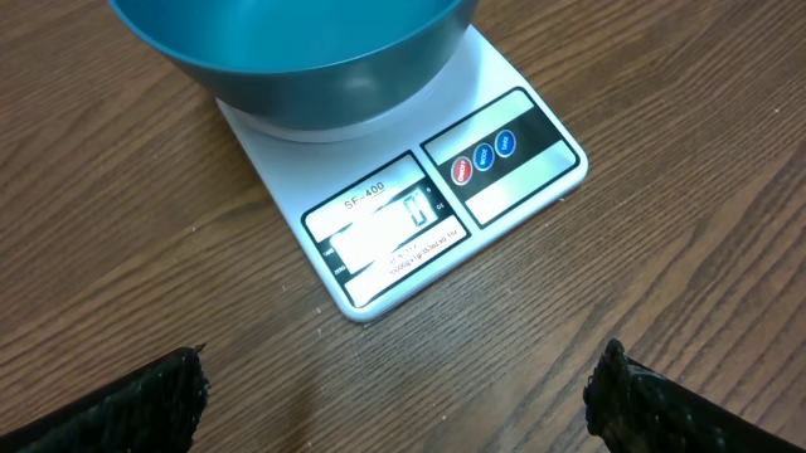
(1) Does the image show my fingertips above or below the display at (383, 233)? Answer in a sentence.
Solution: The fingertips appear below the display at (383, 233) in the image.
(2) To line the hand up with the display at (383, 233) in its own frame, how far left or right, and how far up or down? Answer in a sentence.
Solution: The in-plane displacement from the gripper axis to the display at (383, 233) amounts to 10 millimetres left and 20 millimetres down.
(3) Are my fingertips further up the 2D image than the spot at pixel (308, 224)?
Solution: No.
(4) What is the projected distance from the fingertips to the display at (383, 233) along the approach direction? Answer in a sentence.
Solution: The fingertips would draw even with the display at (383, 233) after a forward move of 112 millimetres.
